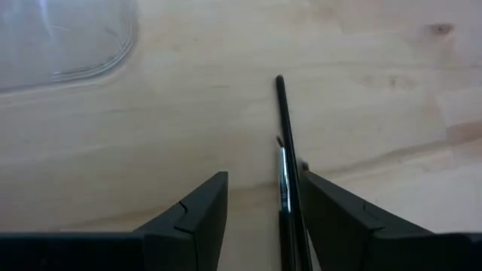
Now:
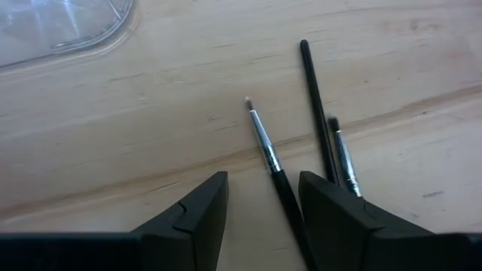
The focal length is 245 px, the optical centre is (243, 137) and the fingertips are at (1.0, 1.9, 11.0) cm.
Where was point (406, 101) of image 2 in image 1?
[379, 150]
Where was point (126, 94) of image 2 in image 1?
[122, 126]
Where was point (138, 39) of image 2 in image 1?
[136, 72]
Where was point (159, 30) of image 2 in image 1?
[158, 66]
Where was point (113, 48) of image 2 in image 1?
[112, 79]
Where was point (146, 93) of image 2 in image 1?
[141, 127]
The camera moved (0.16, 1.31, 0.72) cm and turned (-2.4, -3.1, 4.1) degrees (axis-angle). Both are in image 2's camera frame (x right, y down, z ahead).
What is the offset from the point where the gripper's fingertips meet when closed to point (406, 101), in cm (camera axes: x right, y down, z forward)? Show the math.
In image 1: (379, 150)
Lens distortion: small
With the camera's turn undone = (379, 150) rotated by (2.4, 3.1, -4.1) degrees = (397, 129)
Parallax in y = 129 − 101 = 28 px
Pixels from centre = 129 − 137 = -8 px
Depth = (focal length × move down − pixels from centre × move ahead) ÷ parallax = (245 × 1.31 − (-8) × 0.72) ÷ 28 = (320.95 − (-5.76)) ÷ 28 = 326.71 ÷ 28 = 11.7 cm
Right of the camera = (x − centre x) × depth ÷ focal length = (406 − 243) × 11.7 ÷ 245 = 7.8 cm
Down from the camera = (y − centre y) × depth ÷ focal length = (101 − 137) × 11.7 ÷ 245 = -1.7 cm
Offset = (right, down, depth) − fingertips = (7.8, -1.7, 11.7) − (1.0, 1.9, 11.0) = (6.8, -3.6, 0.7) cm
If I closed now, would that point be between the fingertips? no
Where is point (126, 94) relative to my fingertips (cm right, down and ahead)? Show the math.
In image 1: (122, 126)
Lens distortion: small
With the camera's turn undone = (122, 126) rotated by (2.4, 3.1, -4.1) degrees = (137, 124)
Parallax in y = 124 − 94 = 30 px
Pixels from centre = 124 − 137 = -13 px
Depth = (focal length × move down − pixels from centre × move ahead) ÷ parallax = (245 × 1.31 − (-13) × 0.72) ÷ 30 = (320.95 − (-9.36)) ÷ 30 = 330.31 ÷ 30 = 11.0 cm
Right of the camera = (x − centre x) × depth ÷ focal length = (126 − 243) × 11.0 ÷ 245 = -5.3 cm
Down from the camera = (y − centre y) × depth ÷ focal length = (94 − 137) × 11.0 ÷ 245 = -1.9 cm
Offset = (right, down, depth) − fingertips = (-5.3, -1.9, 11.0) − (1.0, 1.9, 11.0) = (-6.3, -3.8, 0.0) cm
If I closed now, would that point be between the fingertips? no
